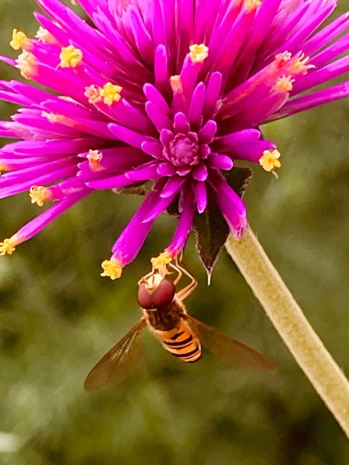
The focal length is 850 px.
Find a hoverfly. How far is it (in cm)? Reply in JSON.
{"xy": [170, 333], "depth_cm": 8.7}
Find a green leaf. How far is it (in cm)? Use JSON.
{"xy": [213, 220], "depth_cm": 7.2}
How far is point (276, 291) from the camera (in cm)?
7.9
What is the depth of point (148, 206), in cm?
7.2
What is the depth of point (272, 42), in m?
0.072
